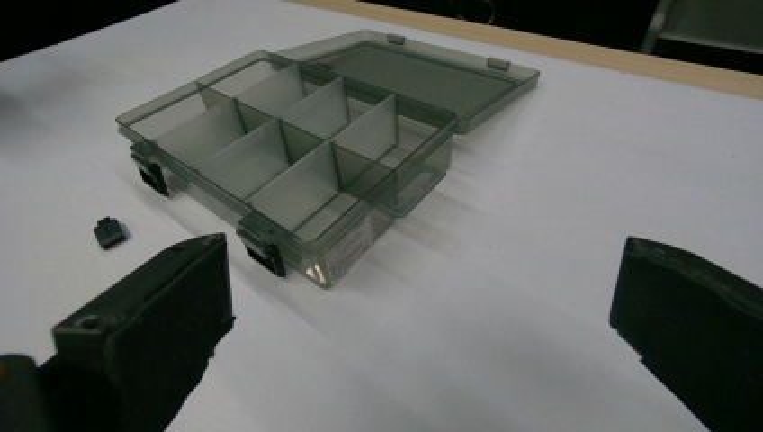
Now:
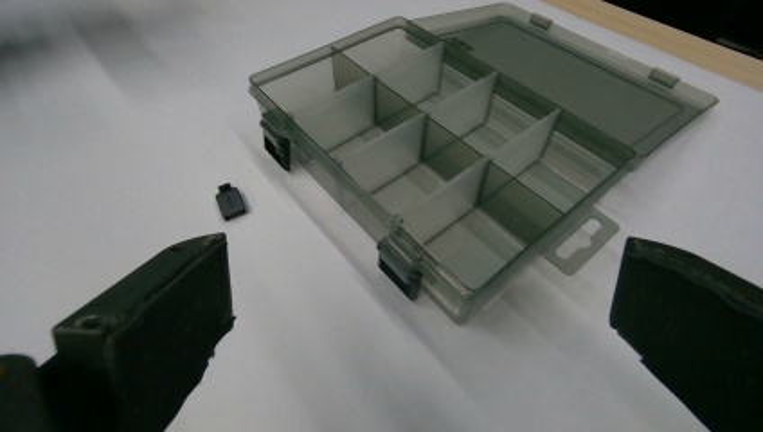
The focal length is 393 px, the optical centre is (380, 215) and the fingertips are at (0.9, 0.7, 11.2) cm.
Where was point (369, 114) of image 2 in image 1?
[239, 133]
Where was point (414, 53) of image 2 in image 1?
[273, 76]
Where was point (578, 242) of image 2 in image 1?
[411, 191]
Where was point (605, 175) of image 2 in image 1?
[429, 136]
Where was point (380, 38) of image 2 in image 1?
[246, 71]
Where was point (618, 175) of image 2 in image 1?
[441, 134]
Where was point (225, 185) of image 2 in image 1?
[104, 219]
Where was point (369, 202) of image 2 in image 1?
[221, 195]
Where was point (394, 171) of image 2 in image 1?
[264, 176]
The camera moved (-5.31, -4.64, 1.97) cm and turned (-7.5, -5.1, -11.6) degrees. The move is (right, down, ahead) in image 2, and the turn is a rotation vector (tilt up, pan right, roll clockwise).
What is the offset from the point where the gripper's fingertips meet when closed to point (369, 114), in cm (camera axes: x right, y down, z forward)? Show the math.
Match in image 1: (239, 133)
Lens distortion: small
With the camera's turn undone = (239, 133) rotated by (7.5, 5.1, 11.6) degrees = (297, 57)
Parallax in x = 297 - 369 = -72 px
Pixels from centre = 297 - 380 = -83 px
Depth = (focal length × move right - pixels from centre × move ahead) / parallax = (393 × (-5.31) - (-83) × 1.97) / (-72) = (-2086.83 - (-163.51)) / (-72) = -1923.32 / (-72) = 26.7 cm
Right of the camera = (x - centre x) × depth / focal length = (369 - 380) × 26.7 / 393 = -0.7 cm
Down from the camera = (y - centre y) × depth / focal length = (114 - 215) × 26.7 / 393 = -6.9 cm
From the fingertips = (right, down, depth) - fingertips = (-0.7, -6.9, 26.7) - (0.9, 0.7, 11.2) = (-1.6, -7.6, 15.5) cm
Is that point where the fingertips would close? no
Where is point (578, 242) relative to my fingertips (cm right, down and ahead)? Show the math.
Match in image 1: (411, 191)
Lens distortion: small
With the camera's turn undone = (411, 191) rotated by (7.5, 5.1, 11.6) degrees = (457, 149)
Parallax in x = 457 - 578 = -121 px
Pixels from centre = 457 - 380 = 77 px
Depth = (focal length × move right - pixels from centre × move ahead) / parallax = (393 × (-5.31) - 77 × 1.97) / (-121) = (-2086.83 - 151.69) / (-121) = -2238.52 / (-121) = 18.5 cm
Right of the camera = (x - centre x) × depth / focal length = (578 - 380) × 18.5 / 393 = 9.3 cm
Down from the camera = (y - centre y) × depth / focal length = (242 - 215) × 18.5 / 393 = 1.3 cm
From the fingertips = (right, down, depth) - fingertips = (9.3, 1.3, 18.5) - (0.9, 0.7, 11.2) = (8.4, 0.6, 7.3) cm
Is that point where the fingertips would close? no
